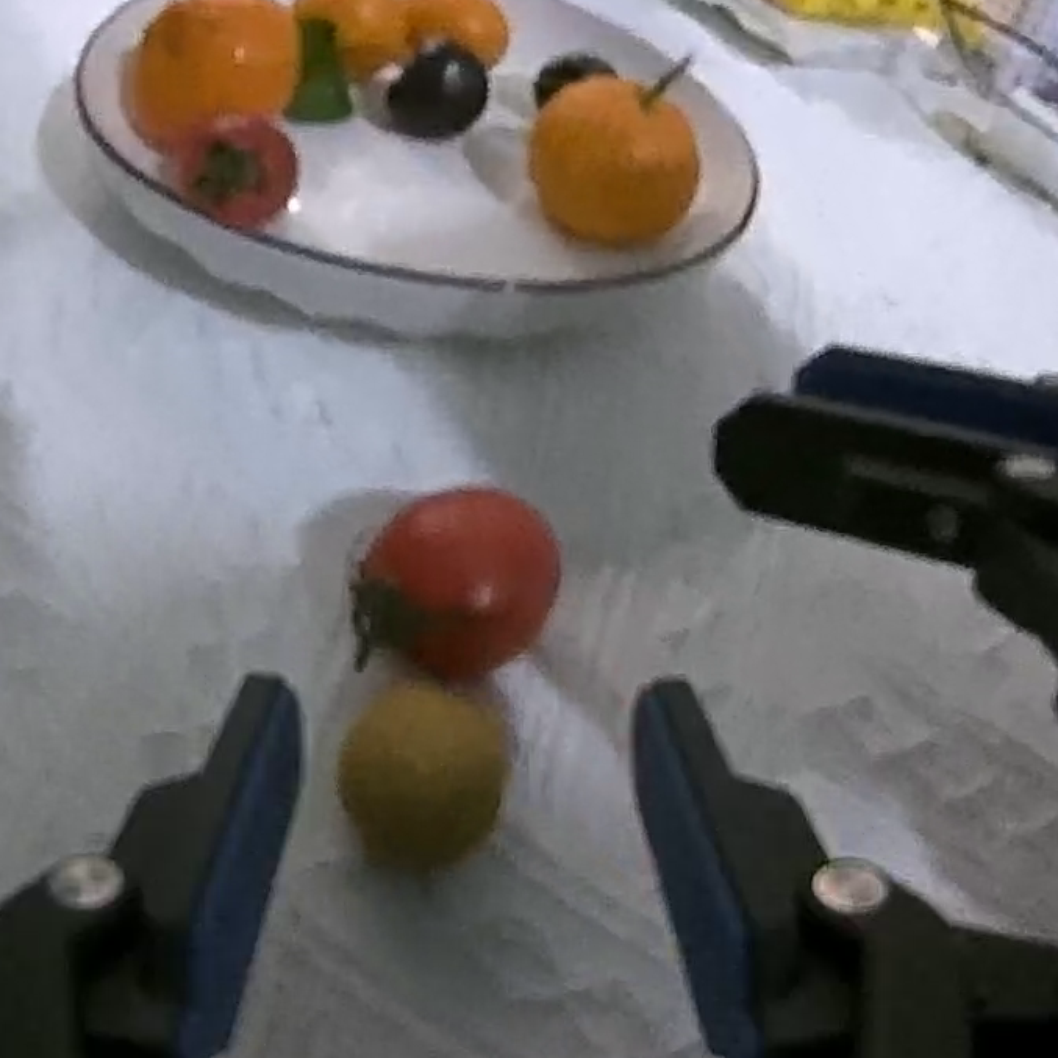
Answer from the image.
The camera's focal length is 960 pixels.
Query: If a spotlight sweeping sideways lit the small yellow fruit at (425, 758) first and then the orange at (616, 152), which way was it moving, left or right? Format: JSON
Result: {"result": "right"}
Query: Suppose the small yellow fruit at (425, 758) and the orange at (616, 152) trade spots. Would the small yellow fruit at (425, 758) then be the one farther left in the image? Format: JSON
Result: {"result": "no"}
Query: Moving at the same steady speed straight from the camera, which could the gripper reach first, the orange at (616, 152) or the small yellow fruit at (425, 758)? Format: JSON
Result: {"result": "the small yellow fruit"}
